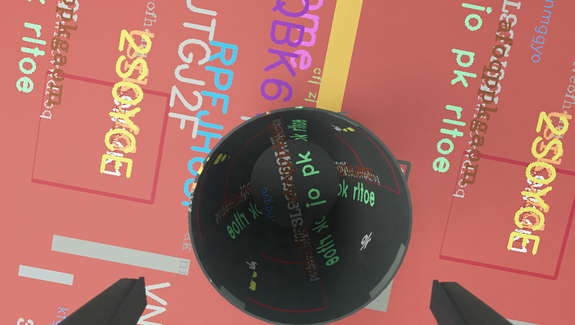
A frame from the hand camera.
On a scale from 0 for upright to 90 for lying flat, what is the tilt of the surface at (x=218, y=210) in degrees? 7
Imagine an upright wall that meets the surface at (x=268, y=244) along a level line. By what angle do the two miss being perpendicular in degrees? 78
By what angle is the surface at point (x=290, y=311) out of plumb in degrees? 1
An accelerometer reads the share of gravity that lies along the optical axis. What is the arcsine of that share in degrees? 85
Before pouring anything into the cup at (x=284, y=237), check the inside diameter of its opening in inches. 4
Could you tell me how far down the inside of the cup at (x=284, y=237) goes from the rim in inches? 4
